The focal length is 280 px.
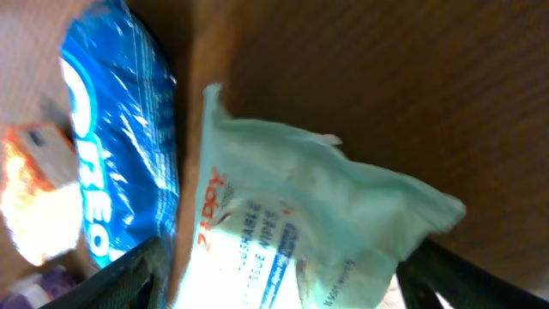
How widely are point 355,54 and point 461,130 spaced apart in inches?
1.47

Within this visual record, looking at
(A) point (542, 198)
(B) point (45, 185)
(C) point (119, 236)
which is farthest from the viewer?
(B) point (45, 185)

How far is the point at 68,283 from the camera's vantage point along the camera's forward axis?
0.205 m

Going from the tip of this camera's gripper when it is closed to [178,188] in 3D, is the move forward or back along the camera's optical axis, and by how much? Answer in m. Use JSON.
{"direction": "forward", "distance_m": 0.037}

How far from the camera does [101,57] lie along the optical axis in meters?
0.093

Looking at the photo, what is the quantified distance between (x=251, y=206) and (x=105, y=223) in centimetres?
7.8

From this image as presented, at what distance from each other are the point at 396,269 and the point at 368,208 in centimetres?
2.7

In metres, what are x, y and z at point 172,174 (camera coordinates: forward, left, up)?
(0.122, 0.044, -0.009)

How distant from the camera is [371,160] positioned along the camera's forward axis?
9.1 centimetres

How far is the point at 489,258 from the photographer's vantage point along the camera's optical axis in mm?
83

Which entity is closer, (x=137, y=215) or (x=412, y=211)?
(x=412, y=211)

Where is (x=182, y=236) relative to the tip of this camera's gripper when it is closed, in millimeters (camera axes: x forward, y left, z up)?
(49, 46, -8)

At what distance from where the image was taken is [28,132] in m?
0.156

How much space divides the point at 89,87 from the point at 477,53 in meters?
0.121

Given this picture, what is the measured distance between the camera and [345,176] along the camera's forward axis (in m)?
0.078

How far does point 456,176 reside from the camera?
81 mm

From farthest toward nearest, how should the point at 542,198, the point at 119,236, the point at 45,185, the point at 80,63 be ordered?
the point at 45,185
the point at 119,236
the point at 80,63
the point at 542,198

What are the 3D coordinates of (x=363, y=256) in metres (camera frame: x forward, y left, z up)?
(0.076, -0.025, -0.028)

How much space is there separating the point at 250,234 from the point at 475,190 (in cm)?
6.6

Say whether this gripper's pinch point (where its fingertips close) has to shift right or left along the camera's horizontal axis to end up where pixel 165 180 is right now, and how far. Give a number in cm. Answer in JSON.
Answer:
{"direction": "left", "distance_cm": 4.6}

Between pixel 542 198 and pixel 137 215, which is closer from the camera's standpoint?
pixel 542 198

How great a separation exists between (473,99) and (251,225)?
6.9 centimetres

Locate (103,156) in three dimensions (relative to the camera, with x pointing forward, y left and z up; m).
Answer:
(0.108, 0.066, -0.001)

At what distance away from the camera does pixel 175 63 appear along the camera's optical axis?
0.117 metres

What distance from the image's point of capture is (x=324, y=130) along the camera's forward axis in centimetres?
9.6

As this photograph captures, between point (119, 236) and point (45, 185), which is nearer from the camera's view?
point (119, 236)

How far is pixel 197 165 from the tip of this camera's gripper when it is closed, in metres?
0.054
